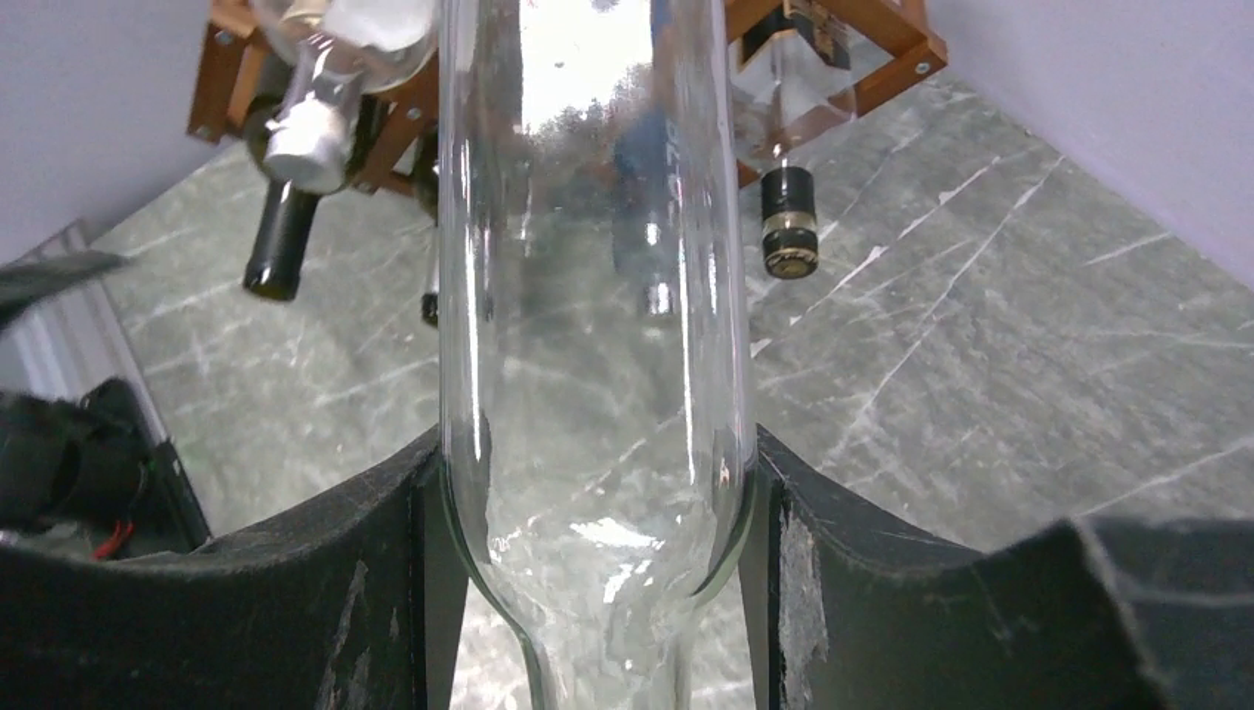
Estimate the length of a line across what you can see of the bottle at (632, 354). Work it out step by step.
True size ≈ 5.4 cm
Edges: (441, 356), (747, 353)
Apparent size = √((747 − 441)² + (356 − 353)²) = 306 px
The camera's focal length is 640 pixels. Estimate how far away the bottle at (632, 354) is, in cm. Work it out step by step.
Distance = focal length × true size / apparent size = 640 × 5.4 / 306 = 11.3 cm
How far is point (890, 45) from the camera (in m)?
0.352
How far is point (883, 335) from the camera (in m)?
0.469
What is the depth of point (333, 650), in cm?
6.9
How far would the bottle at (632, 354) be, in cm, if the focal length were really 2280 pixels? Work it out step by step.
Distance = focal length × true size / apparent size = 2280 × 5.4 / 306 = 40.2 cm
